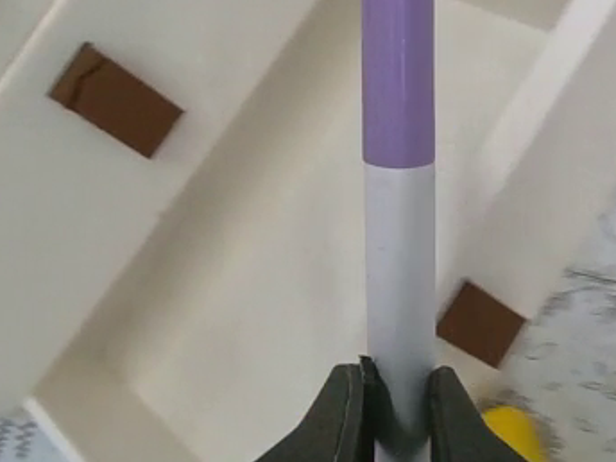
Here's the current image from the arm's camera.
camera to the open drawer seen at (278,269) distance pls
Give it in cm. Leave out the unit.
34.5

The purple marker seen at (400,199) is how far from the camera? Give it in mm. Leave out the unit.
134

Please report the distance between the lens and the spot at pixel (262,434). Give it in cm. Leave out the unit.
32.8

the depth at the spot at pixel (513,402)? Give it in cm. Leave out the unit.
27.2

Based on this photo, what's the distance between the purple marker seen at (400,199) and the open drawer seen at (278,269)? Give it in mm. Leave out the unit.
215

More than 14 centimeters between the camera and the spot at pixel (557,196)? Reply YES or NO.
YES

